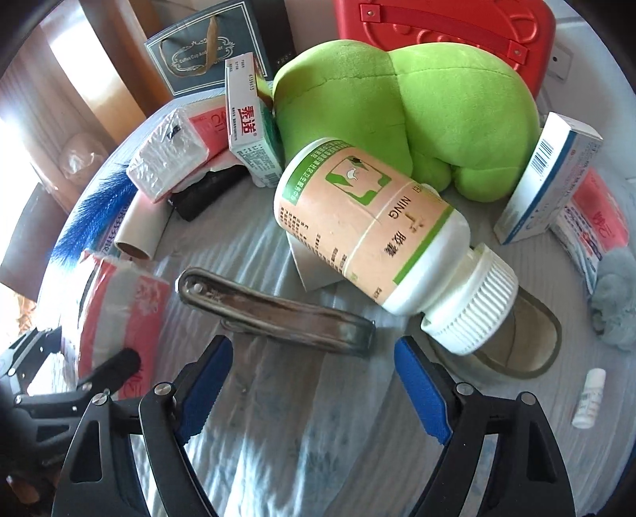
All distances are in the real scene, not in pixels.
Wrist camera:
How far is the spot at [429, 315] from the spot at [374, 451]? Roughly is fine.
10 centimeters.
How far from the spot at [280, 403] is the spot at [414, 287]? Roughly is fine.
12 centimeters.
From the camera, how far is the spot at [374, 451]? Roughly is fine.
12 centimeters.
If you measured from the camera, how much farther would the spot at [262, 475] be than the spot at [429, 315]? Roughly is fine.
4 centimeters.
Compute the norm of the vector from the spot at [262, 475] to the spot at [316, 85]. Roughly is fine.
25 centimeters.
